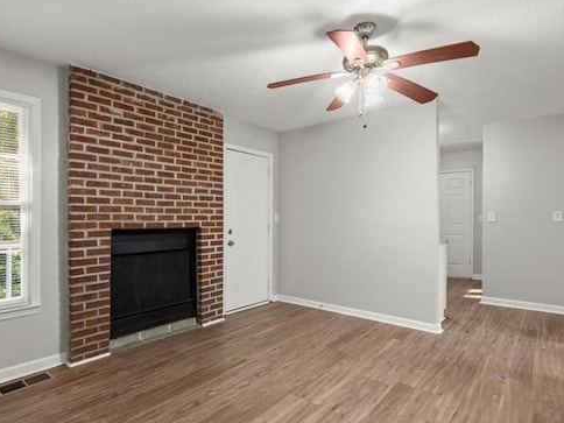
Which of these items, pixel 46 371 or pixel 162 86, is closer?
pixel 46 371

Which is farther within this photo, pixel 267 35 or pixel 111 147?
pixel 111 147

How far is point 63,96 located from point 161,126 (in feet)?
2.82

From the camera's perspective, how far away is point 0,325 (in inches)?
98.6

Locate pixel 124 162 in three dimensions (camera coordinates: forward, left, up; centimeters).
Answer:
(320, 140, 43)

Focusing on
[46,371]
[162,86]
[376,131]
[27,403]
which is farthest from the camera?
[376,131]

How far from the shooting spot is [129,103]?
10.7ft

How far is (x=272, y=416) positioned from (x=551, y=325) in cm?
349

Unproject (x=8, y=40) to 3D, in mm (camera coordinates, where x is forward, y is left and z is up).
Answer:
(2451, 1862, 1164)

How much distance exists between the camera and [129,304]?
3329mm

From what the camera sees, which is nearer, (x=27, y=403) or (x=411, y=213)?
(x=27, y=403)

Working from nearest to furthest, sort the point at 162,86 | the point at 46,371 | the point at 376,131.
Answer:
the point at 46,371
the point at 162,86
the point at 376,131

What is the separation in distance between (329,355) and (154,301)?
5.77 feet

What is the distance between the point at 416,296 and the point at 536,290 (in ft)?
6.17

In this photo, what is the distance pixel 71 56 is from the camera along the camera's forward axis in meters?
2.72

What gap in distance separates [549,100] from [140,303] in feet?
15.1

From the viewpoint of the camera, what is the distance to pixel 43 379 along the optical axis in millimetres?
2548

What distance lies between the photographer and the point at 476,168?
6.87 meters

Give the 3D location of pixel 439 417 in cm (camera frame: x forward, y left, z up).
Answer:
(215, -93, -122)

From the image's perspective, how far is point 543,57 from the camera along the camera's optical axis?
2.84 meters

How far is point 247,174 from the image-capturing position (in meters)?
4.68

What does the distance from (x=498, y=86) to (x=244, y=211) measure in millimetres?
2940

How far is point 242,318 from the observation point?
13.7ft
